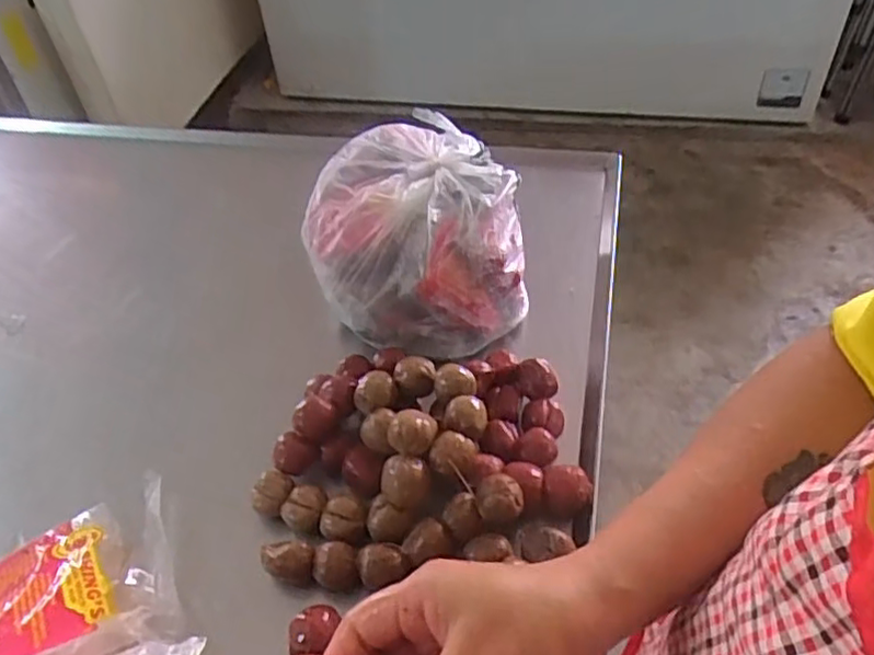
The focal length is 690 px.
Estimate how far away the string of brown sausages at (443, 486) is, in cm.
54.3
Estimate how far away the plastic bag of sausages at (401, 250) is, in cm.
65.9
